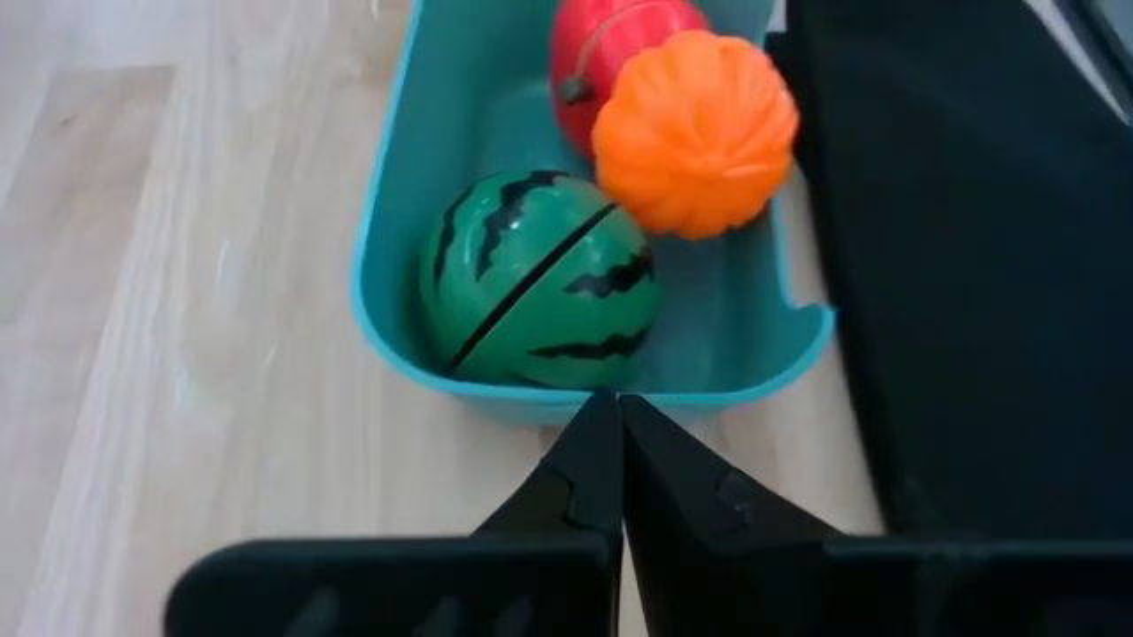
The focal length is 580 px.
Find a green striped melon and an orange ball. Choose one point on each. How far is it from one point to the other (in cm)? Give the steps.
Green striped melon: at (540, 298), depth: about 12.8 cm
Orange ball: at (698, 117), depth: about 13.6 cm
Gap across the image: about 5.7 cm
Depth gap = 13.6 - 12.8 = 0.8 cm
Total distance = sqrt(gap across the image^2 + depth gap^2) = sqrt(5.7^2 + 0.8^2) = 5.8 cm
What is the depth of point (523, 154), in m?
0.205
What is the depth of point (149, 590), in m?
0.153
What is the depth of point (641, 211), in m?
0.146
